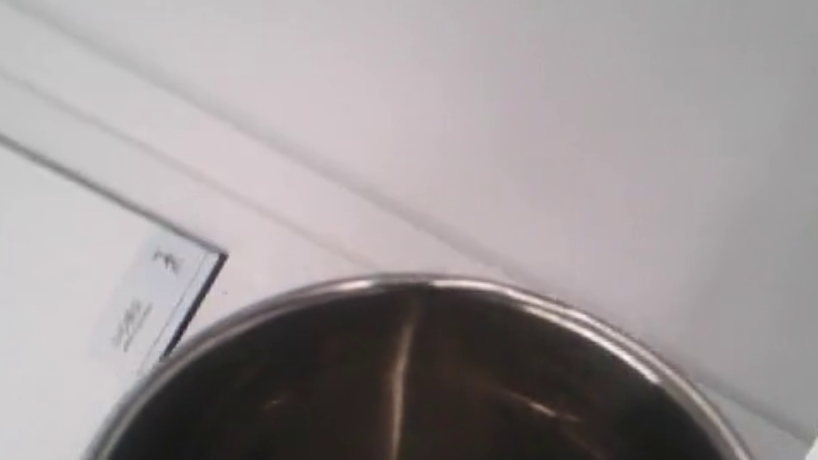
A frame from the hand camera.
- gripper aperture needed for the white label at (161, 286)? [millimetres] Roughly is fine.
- 67mm
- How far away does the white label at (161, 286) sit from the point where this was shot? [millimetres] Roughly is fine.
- 823mm
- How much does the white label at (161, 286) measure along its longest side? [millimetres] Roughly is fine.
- 142mm
